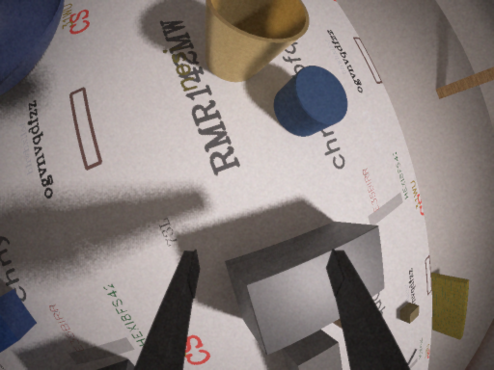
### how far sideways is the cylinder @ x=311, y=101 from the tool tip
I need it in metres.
right 0.040 m

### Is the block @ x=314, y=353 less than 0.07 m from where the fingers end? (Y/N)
N

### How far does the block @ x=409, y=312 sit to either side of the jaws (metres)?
right 0.212 m

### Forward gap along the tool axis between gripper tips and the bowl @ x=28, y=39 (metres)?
0.103 m

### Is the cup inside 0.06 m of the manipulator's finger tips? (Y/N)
N

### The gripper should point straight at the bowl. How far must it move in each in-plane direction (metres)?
left 0.234 m / up 0.159 m

